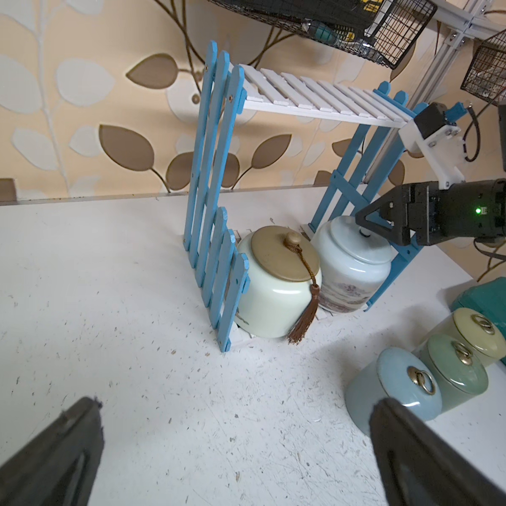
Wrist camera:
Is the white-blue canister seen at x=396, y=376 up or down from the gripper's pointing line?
It's down in the gripper's frame.

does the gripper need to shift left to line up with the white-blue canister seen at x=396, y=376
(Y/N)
N

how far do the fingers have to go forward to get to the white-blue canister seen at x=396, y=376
16.9 centimetres more.

